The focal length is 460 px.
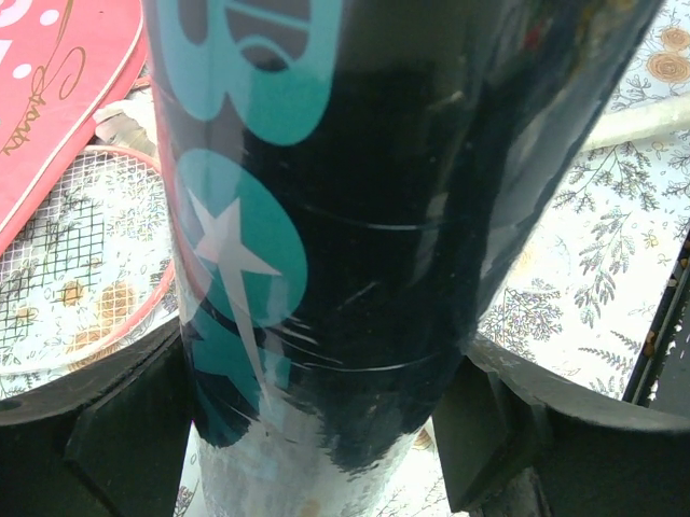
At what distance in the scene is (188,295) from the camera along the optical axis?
8.7 cm

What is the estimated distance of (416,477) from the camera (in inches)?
11.72

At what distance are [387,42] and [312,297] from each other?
38 millimetres

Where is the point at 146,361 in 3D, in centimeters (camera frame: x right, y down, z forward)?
(-4.4, 2.3, 10.0)

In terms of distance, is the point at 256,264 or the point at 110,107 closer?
the point at 256,264

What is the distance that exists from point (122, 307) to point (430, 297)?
1.106 feet

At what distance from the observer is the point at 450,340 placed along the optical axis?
0.09m

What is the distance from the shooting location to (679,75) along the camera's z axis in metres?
0.44

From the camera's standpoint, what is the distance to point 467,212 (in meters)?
0.06

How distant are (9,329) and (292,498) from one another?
0.33 meters

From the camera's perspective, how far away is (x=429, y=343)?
8.2 centimetres

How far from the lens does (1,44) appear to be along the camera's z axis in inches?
17.55

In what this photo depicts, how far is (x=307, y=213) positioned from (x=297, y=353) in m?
0.03

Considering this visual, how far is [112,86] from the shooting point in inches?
16.29

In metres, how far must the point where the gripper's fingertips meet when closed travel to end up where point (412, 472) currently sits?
0.20

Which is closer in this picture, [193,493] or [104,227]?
[193,493]

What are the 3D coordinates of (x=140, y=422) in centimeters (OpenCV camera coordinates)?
(-4.3, 3.4, 9.5)

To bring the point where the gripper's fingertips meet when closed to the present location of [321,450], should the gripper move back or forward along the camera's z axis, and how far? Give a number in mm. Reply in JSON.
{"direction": "back", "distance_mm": 48}

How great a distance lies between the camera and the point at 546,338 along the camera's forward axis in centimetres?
33.6

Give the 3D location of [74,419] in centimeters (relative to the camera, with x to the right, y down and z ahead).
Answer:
(-4.2, 2.5, 7.0)

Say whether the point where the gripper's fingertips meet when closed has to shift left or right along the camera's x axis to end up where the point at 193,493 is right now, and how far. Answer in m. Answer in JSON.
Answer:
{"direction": "left", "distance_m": 0.091}

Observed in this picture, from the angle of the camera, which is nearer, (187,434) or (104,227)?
(187,434)

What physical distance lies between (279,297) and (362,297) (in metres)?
0.01

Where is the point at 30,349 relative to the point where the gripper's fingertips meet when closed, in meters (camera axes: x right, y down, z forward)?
(-0.228, 0.048, 0.187)

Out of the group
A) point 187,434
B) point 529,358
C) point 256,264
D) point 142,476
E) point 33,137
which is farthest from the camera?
point 33,137

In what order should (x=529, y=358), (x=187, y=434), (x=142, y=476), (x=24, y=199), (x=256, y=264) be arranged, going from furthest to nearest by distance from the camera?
(x=24, y=199)
(x=529, y=358)
(x=187, y=434)
(x=142, y=476)
(x=256, y=264)

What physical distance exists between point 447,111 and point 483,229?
0.068 ft
